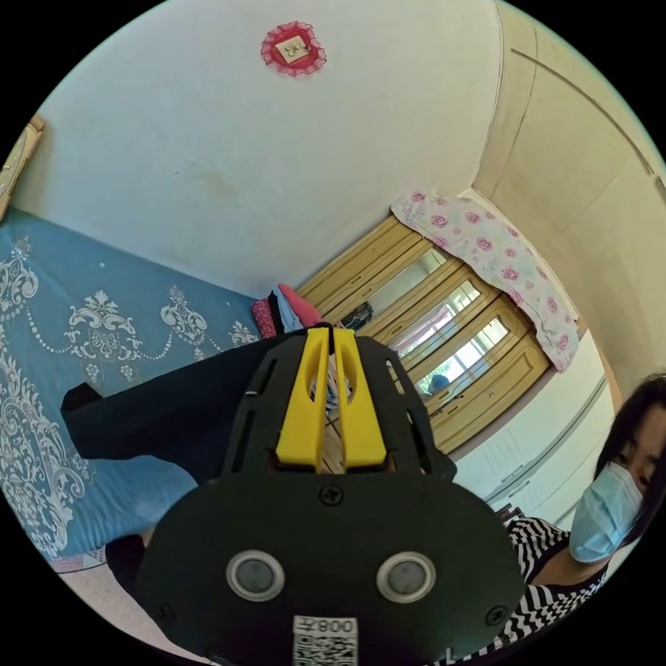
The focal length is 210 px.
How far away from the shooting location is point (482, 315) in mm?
1369

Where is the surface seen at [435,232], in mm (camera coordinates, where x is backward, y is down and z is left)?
(-1474, -822, -838)

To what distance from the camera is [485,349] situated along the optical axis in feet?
4.45

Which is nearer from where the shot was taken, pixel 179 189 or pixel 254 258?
pixel 179 189

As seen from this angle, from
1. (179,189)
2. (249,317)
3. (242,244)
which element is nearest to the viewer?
(179,189)

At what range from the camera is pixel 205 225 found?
0.86m

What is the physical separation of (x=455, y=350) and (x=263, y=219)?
5.175 ft

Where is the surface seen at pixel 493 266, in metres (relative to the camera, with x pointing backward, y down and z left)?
(-1.281, -0.521, -1.243)

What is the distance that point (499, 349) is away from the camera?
1.31 meters

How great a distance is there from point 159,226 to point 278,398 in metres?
1.12

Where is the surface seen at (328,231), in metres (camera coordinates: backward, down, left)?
(-1.486, -0.771, 0.031)

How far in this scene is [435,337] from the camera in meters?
1.48

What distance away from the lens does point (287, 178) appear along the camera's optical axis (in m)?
0.92

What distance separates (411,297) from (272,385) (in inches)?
63.75

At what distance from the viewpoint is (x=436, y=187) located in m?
1.67

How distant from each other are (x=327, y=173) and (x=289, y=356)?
1.33 metres

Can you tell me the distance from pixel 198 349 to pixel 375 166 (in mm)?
1527

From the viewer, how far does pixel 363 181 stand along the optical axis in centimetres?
121.8

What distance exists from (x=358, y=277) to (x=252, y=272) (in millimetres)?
821

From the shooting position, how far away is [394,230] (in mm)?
1608

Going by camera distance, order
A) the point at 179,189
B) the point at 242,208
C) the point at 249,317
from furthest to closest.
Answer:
1. the point at 249,317
2. the point at 242,208
3. the point at 179,189

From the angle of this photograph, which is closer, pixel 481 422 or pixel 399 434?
pixel 399 434
